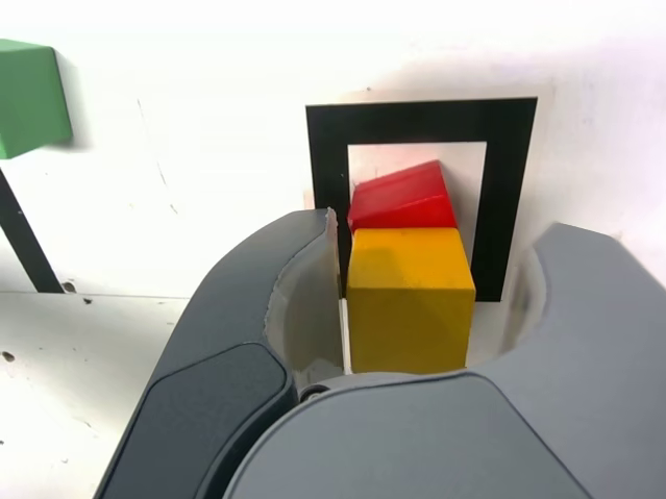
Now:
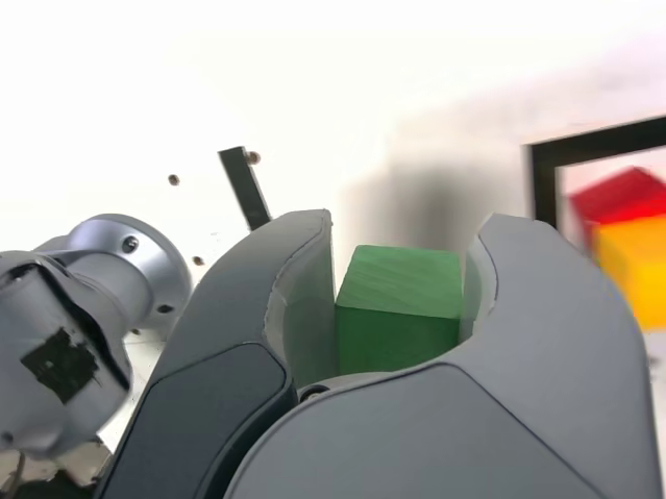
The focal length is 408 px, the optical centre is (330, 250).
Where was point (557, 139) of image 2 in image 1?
[346, 104]
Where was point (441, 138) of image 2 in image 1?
[199, 74]
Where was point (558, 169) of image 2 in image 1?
[347, 146]
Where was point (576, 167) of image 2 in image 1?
[370, 148]
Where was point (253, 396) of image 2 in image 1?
on the gripper
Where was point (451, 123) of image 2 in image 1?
[211, 55]
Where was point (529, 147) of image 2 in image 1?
[312, 109]
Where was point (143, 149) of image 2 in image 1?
out of view
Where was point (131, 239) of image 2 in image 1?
out of view
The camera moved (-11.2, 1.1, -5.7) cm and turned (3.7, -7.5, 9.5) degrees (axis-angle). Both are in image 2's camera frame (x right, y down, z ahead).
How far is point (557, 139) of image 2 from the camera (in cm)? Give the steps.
Same point in image 1: (346, 104)
Lens distortion: small
With the camera's turn undone = (346, 104) rotated by (-3.7, 7.5, -9.5) degrees = (377, 127)
Parallax in x = 377 - 557 = -180 px
Pixels from centre = 377 - 330 = 47 px
Depth = (focal length · move right - pixels from centre · move ahead) / parallax = (408 · (-11.2) - 47 · (-5.7)) / (-180) = (-4569.6 - (-267.9)) / (-180) = -4301.7 / (-180) = 23.9 cm
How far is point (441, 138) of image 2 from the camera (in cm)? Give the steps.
Same point in image 1: (199, 74)
Lens distortion: small
With the camera's turn undone = (199, 74) rotated by (-3.7, 7.5, -9.5) degrees = (235, 128)
Parallax in x = 235 - 441 = -206 px
Pixels from centre = 235 - 330 = -95 px
Depth = (focal length · move right - pixels from centre · move ahead) / parallax = (408 · (-11.2) - (-95) · (-5.7)) / (-206) = (-4569.6 - 541.5) / (-206) = -5111.1 / (-206) = 24.8 cm
